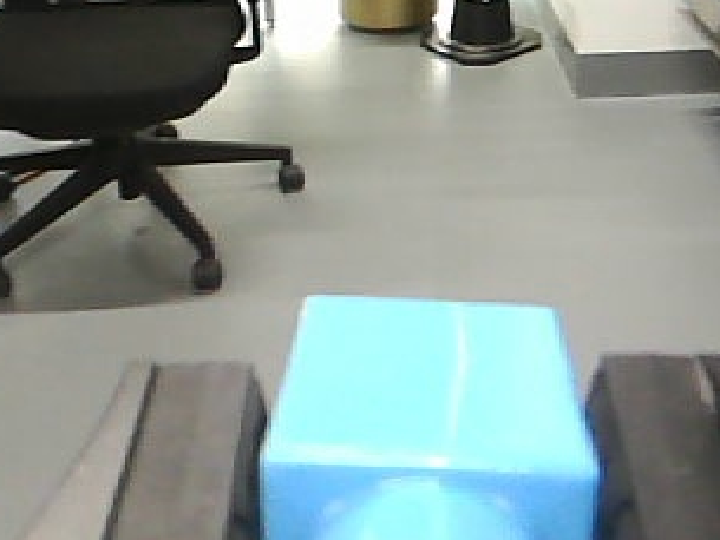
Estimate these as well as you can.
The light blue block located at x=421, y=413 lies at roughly 0.10 m from the camera.
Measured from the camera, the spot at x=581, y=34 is 2.78 m away.
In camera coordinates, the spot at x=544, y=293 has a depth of 2.16 m.
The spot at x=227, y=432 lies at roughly 0.11 m from the camera.
